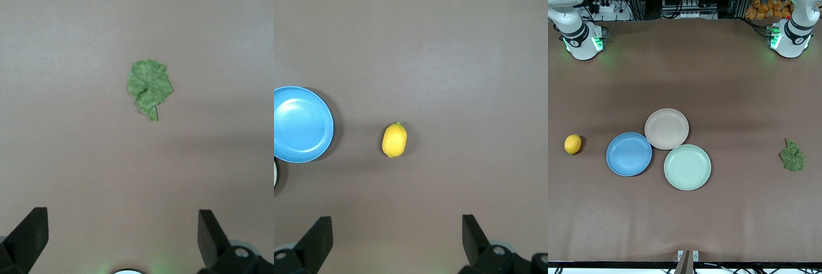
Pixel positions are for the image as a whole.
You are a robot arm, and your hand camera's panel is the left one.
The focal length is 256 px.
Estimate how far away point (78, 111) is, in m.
0.63
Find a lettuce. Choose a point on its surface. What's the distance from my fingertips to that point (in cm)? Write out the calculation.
Where the fingertips would meet: pixel (123, 222), depth ~ 16.4 cm
Lettuce: pixel (149, 86), depth ~ 61.8 cm
Ahead = object depth - fingertip depth = 61.8 - 16.4 = 45.4 cm
Right of the fingertips ~ 3.5 cm
Down from the fingertips ~ -15.7 cm
Straight-line distance = sqrt(ahead**2 + right**2 + down**2) = sqrt(45.4**2 + 3.5**2 + (-15.7)**2) = 48.2 cm
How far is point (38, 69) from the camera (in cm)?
61.5
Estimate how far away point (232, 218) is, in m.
0.69
